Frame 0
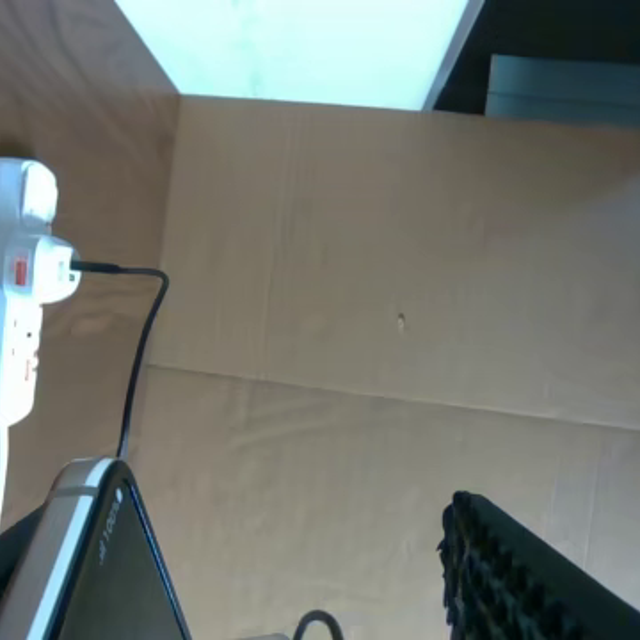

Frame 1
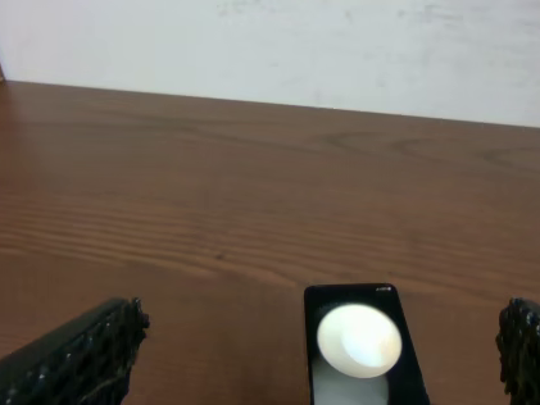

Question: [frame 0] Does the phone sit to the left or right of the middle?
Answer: left

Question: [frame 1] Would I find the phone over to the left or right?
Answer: right

